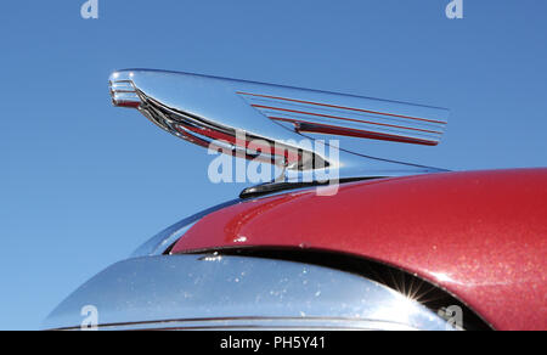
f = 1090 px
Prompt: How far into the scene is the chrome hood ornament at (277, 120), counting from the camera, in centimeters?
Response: Depth: 66.7 centimeters.

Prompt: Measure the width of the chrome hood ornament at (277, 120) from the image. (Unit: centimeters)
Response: It's about 5.8 centimeters across.

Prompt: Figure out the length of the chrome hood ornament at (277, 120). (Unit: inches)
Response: 7.9 inches or so.

